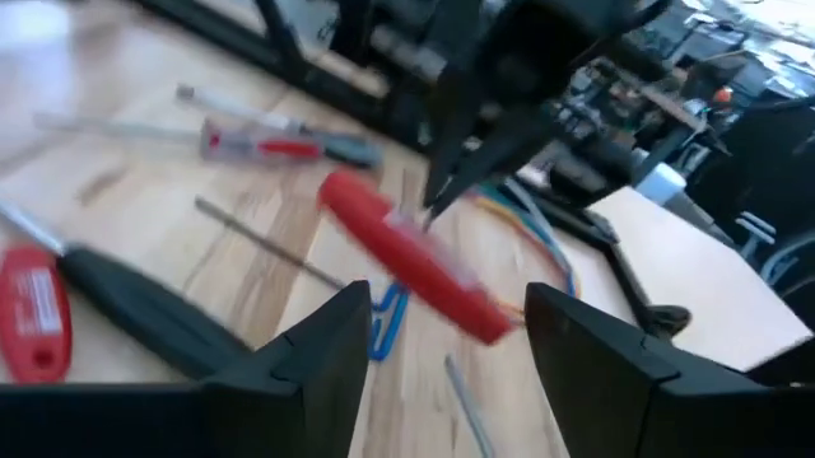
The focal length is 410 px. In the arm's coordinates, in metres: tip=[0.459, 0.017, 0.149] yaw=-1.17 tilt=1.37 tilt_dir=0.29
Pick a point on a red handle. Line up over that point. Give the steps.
Red handle: pixel (409, 252)
Where the gripper would land: below the image
Gap right in the image: about -0.013 m
Gap up in the image: about 0.014 m
Image right, in the arm's axes = (cos(yaw), sin(yaw)) = (cos(-1.17), sin(-1.17)) = (0.390, -0.921)
Image up, in the arm's axes = (-sin(yaw), cos(yaw)) = (0.921, 0.390)
Move = gap right * image right + gap up * image up = -0.013 * (0.390, -0.921) + 0.014 * (0.921, 0.390) = (0.008, 0.017) m
New position = tip + move = (0.459, 0.017) + (0.008, 0.017) = (0.467, 0.034) m
Distance to move = sqrt(0.008^2 + 0.017^2) = 0.019 m
Lined up to begin with (within 0.02 m)? 0.019 < 0.02, so yes
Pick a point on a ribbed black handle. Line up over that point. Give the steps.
Ribbed black handle: pixel (148, 311)
Where the gripper would land: below the image
Gap right in the image: about -0.091 m
Gap up in the image: about 0.064 m
Image right, in the arm's axes = (cos(yaw), sin(yaw)) = (cos(-1.17), sin(-1.17)) = (0.390, -0.921)
Image up, in the arm's axes = (-sin(yaw), cos(yaw)) = (0.921, 0.390)
Move = gap right * image right + gap up * image up = -0.091 * (0.390, -0.921) + 0.064 * (0.921, 0.390) = (0.023, 0.109) m
New position = tip + move = (0.459, 0.017) + (0.023, 0.109) = (0.482, 0.126) m
Distance to move = sqrt(0.023^2 + 0.109^2) = 0.111 m
Lined up to begin with (within 0.02 m)? 0.111 >= 0.02, so no
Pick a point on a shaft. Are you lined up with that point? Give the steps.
Shaft: pixel (213, 211)
Where the gripper would land: below the image
Gap right in the image: about -0.100 m
Gap up in the image: about 0.174 m
Image right, in the arm's axes = (cos(yaw), sin(yaw)) = (cos(-1.17), sin(-1.17)) = (0.390, -0.921)
Image up, in the arm's axes = (-sin(yaw), cos(yaw)) = (0.921, 0.390)
Move = gap right * image right + gap up * image up = -0.100 * (0.390, -0.921) + 0.174 * (0.921, 0.390) = (0.121, 0.160) m
New position = tip + move = (0.459, 0.017) + (0.121, 0.160) = (0.580, 0.177) m
Distance to move = sqrt(0.121^2 + 0.160^2) = 0.201 m
Lined up (within 0.02 m)? 0.201 >= 0.02, so no
